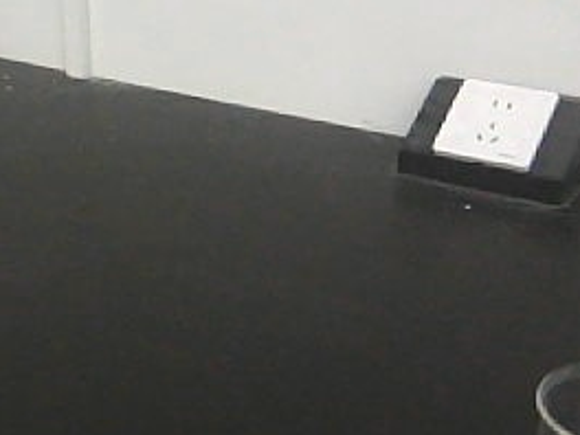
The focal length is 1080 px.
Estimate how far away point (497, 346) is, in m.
0.716
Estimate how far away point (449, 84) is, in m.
0.997
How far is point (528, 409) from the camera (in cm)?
64.8
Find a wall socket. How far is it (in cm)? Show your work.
Pixel: (497, 124)
Opposite edges: (448, 114), (543, 133)
Apparent size = sqrt((543 - 448)^2 + (133 - 114)^2) = 97 px
True size ≈ 8.3 cm
Distance from the camera = focal length * true size / apparent size = 1080 * 8.3 / 97 = 92.4 cm
